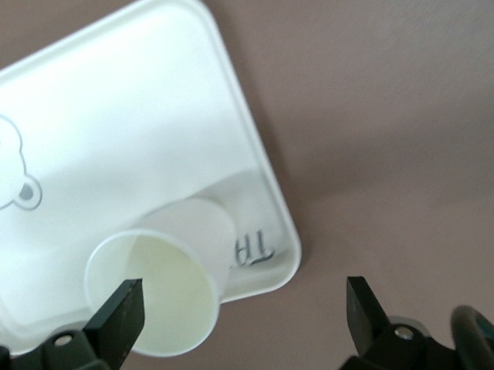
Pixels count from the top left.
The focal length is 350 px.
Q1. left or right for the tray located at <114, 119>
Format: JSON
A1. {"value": "left"}

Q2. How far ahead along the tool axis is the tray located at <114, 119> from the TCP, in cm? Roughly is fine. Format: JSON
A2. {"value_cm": 10}

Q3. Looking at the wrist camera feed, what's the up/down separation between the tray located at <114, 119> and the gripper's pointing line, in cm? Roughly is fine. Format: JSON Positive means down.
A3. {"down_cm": -8}

